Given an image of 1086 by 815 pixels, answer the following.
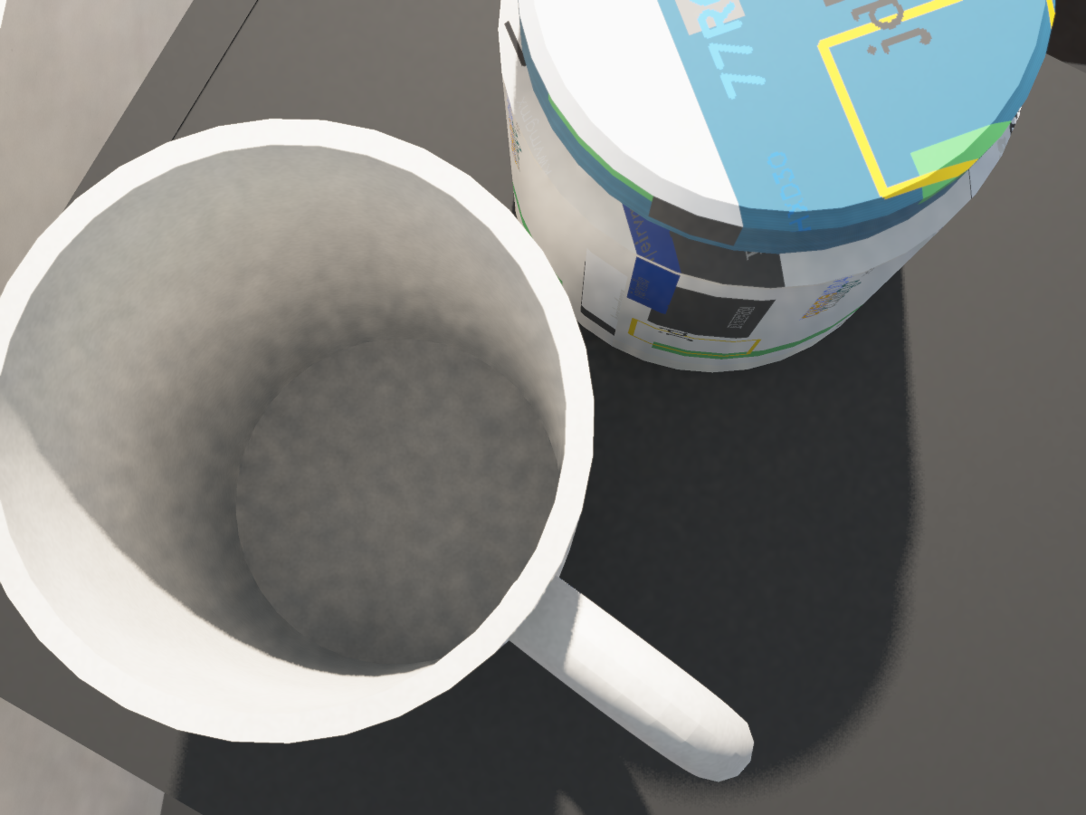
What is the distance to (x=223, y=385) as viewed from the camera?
223mm

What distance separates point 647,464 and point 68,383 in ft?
0.407

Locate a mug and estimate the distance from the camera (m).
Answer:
(309, 446), 0.254 m

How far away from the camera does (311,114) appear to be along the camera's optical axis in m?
0.268

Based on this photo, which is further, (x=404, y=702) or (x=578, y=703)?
(x=578, y=703)

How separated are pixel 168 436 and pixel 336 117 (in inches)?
3.56

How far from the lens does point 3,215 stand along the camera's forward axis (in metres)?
0.548

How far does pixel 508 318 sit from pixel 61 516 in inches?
2.63

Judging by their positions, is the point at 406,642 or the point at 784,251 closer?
the point at 784,251

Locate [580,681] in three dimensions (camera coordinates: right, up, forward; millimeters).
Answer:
(4, -32, 154)

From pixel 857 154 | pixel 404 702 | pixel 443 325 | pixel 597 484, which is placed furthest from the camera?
pixel 597 484

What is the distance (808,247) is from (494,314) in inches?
1.91

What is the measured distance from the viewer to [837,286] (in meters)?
0.191

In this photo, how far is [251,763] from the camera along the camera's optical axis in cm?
24.9

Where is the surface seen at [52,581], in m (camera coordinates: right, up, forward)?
(-0.055, -0.020, 0.146)

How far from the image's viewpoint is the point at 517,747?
0.249 m

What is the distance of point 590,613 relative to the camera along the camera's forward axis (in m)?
0.156

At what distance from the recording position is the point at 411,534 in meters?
0.251
